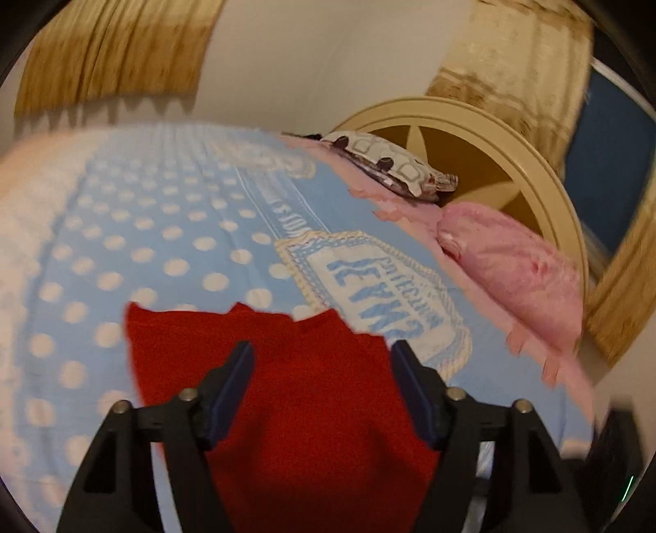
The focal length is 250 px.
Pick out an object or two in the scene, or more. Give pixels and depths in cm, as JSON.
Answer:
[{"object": "red garment", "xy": [312, 410], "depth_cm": 19.7}, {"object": "cream headboard", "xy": [513, 135], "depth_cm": 69.6}, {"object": "pink cloth", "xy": [517, 271], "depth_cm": 50.8}, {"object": "patterned pillow", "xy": [394, 164], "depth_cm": 89.1}]

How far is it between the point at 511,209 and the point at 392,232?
26.92 inches

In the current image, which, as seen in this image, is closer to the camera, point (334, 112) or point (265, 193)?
point (265, 193)

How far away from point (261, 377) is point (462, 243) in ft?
1.954

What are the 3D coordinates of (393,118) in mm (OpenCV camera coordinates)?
(413, -918, 1164)

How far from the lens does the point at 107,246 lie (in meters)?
0.252

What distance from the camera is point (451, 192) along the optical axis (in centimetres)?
100.9

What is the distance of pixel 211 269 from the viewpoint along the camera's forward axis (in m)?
0.298

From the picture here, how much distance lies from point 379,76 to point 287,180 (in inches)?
51.06

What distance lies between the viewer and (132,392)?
0.159 m

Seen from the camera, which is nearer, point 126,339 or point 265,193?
point 126,339

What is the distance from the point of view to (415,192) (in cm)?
83.4

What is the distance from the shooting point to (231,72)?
4.170 feet

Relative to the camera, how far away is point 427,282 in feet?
1.563

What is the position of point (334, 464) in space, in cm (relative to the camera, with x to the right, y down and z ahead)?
(1.1, 14.8, 16.2)

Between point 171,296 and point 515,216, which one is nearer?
point 171,296

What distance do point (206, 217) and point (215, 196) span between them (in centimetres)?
8.4

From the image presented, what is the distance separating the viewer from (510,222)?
0.584 meters
